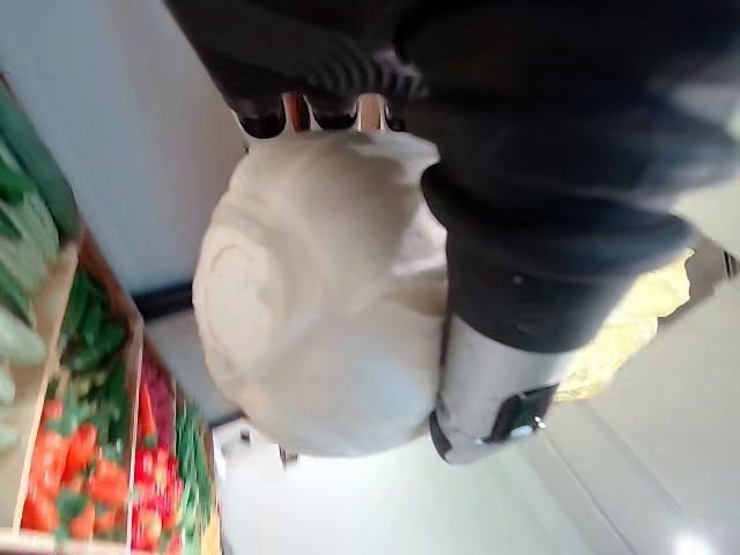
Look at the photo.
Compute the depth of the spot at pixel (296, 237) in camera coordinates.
around 0.098 m

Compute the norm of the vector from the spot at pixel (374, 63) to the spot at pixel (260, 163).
around 0.058 m

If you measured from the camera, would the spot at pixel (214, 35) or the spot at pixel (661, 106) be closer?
the spot at pixel (661, 106)

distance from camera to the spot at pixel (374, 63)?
around 0.061 m

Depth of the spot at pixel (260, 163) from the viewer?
around 0.107 m

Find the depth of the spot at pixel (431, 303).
around 0.094 m

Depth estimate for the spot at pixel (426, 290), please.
around 0.094 m

